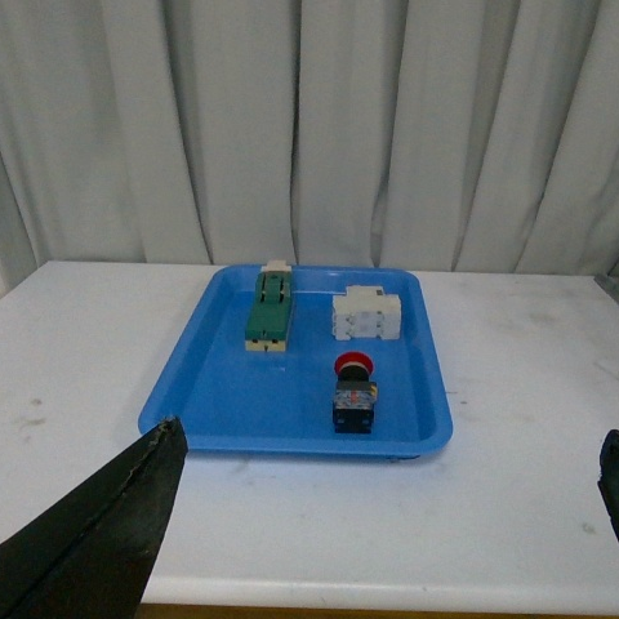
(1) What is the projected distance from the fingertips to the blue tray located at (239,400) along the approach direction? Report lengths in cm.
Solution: 30.9 cm
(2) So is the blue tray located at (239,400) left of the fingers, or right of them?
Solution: left
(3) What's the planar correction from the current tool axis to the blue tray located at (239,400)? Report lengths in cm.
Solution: left: 10.2 cm, down: 24.5 cm
